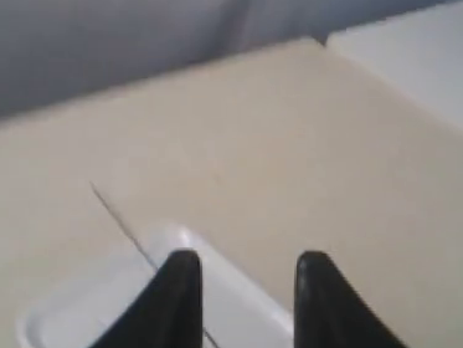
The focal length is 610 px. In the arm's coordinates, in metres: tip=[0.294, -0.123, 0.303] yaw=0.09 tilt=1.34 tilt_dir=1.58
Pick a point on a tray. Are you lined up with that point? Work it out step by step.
Tray: at (61, 327)
Where the gripper would land if it went straight down: below the picture
Gap right in the picture ≈ -0.043 m
Gap up in the picture ≈ 0.226 m
Picture right, in the arm's axes = (cos(yaw), sin(yaw)) = (cos(0.09), sin(0.09)) = (0.996, 0.090)
Picture up, in the arm's axes = (-sin(yaw), cos(yaw)) = (-0.090, 0.996)
Move = gap right × picture right + gap up × picture up = -0.043 × (0.996, 0.090) + 0.226 × (-0.090, 0.996) = (-0.063, 0.221) m
New position = tip + move = (0.294, -0.123) + (-0.063, 0.221) = (0.231, 0.098) m
Distance to move = √((-0.063)² + 0.221²) = 0.230 m
Lined up (within 0.02 m)? 0.230 ≥ 0.02, so no
